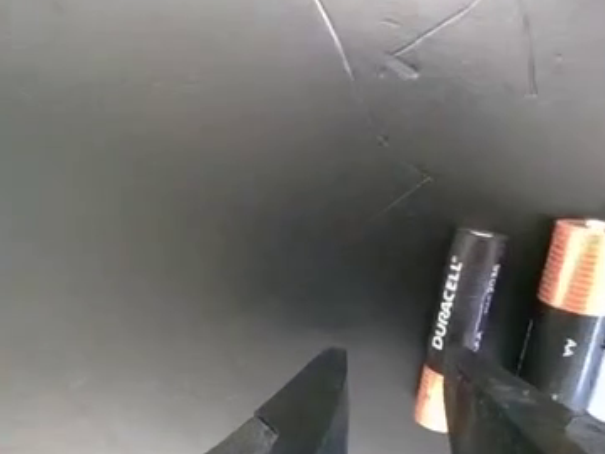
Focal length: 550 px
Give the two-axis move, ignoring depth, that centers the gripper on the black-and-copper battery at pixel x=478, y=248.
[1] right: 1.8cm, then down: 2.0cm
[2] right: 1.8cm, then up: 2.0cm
[2]

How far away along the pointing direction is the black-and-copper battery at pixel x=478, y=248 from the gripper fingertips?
1.7cm

